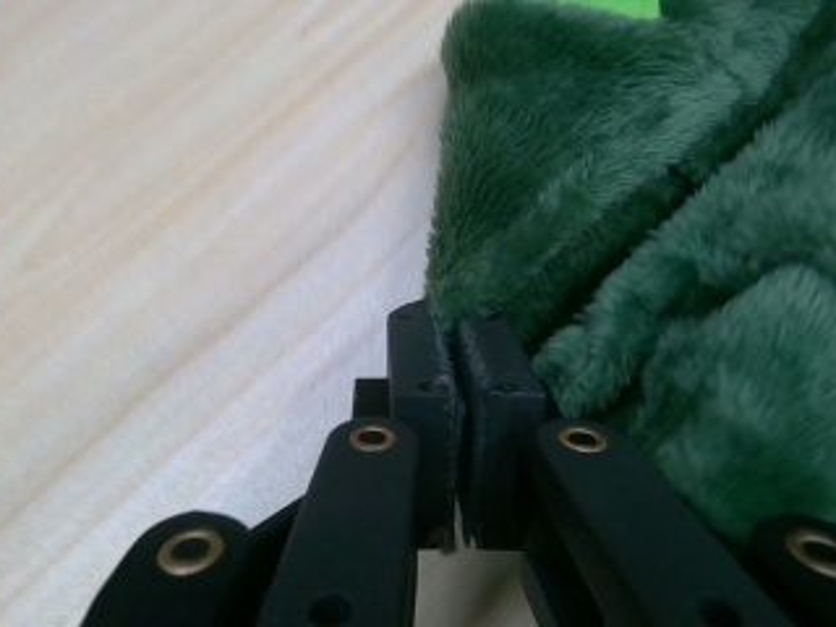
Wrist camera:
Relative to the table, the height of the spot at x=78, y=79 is 0 millimetres.
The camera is 117 millimetres above the table.
